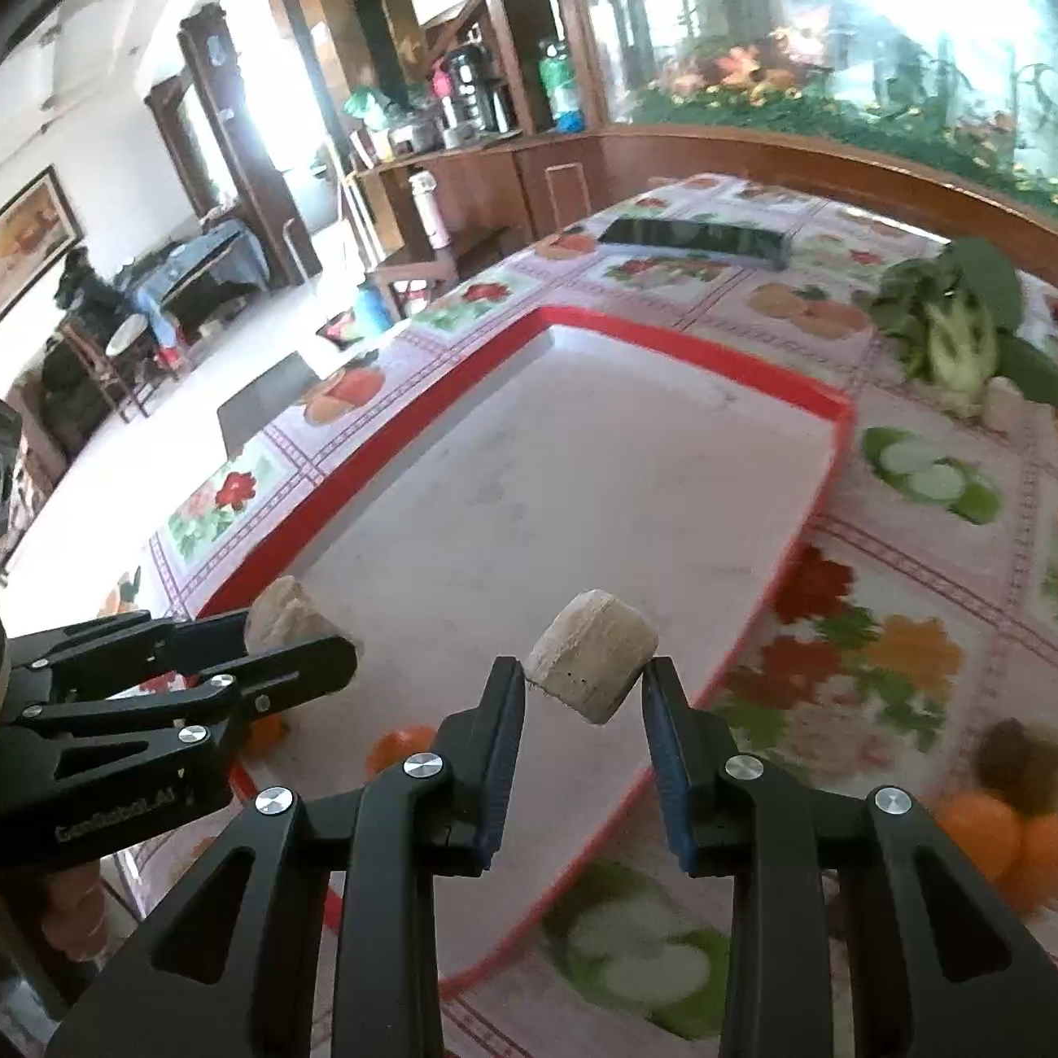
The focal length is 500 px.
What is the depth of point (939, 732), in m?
0.141
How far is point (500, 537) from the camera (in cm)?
22.4
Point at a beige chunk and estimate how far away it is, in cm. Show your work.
Pixel: (588, 659)
Edges: (560, 699), (626, 604)
Apparent span = sqrt((626 - 560)^2 + (699 - 604)^2) = 116 px
Actual span: about 2.7 cm
Depth = focal length * actual span / apparent span = 500 * 2.7 / 116 = 11.6 cm
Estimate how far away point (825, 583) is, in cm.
18.6
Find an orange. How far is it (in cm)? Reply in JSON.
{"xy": [963, 813], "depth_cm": 10.4}
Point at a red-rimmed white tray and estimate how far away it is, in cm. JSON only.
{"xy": [655, 468], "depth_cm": 23.3}
